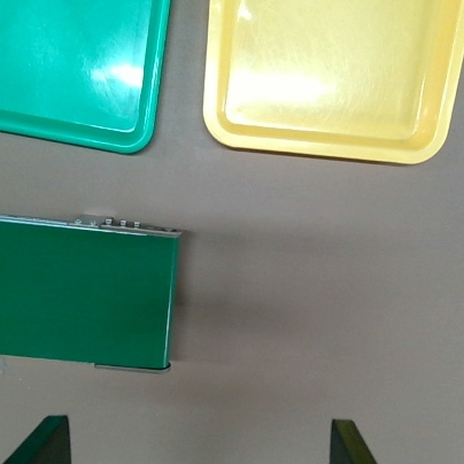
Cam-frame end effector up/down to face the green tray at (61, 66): up
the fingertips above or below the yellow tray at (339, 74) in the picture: below
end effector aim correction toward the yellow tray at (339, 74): 12.9 cm to the right / 23.3 cm up
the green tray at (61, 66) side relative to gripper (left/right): left
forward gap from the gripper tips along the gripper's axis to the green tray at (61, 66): 34.0 cm
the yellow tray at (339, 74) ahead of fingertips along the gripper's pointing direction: 34.6 cm
